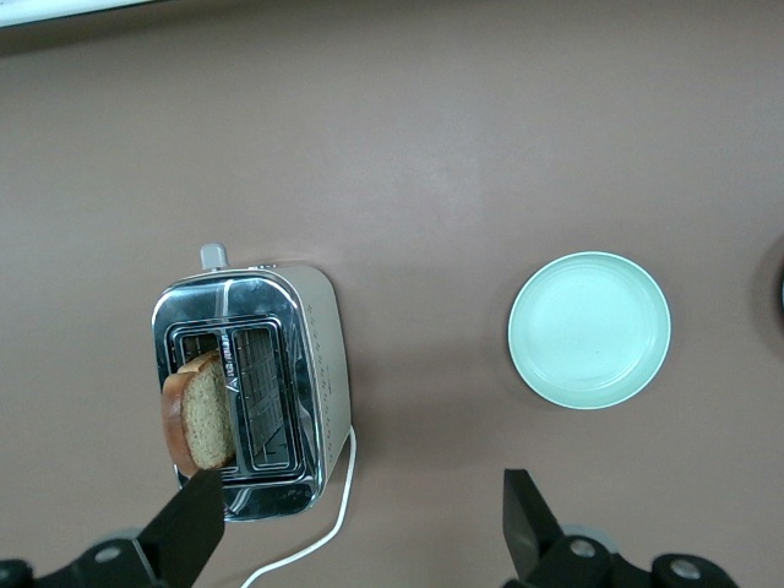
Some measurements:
If you pull the toaster toward the centre of the photo, on which side of it are you, left or right?
Right.
Of the gripper's left or right sides in the wrist camera view, which one lacks the toaster?
Right.
